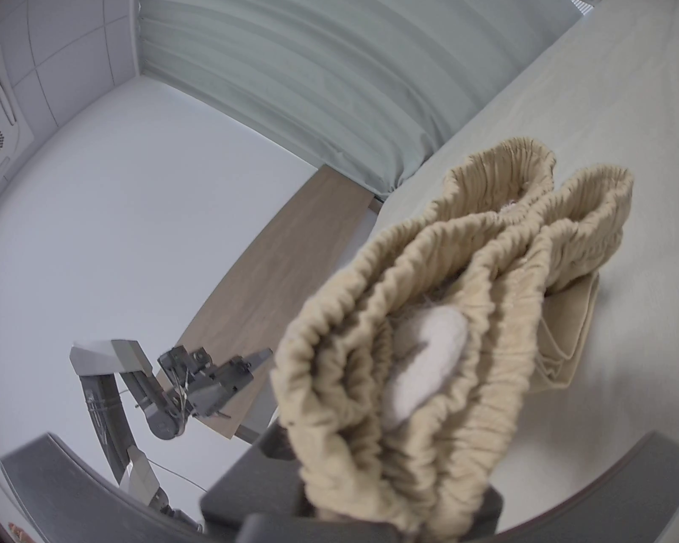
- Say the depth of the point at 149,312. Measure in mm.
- Somewhere near 814mm.
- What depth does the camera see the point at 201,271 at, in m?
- Close to 0.952m.
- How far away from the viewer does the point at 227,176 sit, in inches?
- Looks like 45.6in.
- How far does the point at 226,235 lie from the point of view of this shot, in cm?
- Depth: 104.9cm.
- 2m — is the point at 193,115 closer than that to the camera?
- Yes.
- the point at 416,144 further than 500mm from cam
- Yes.
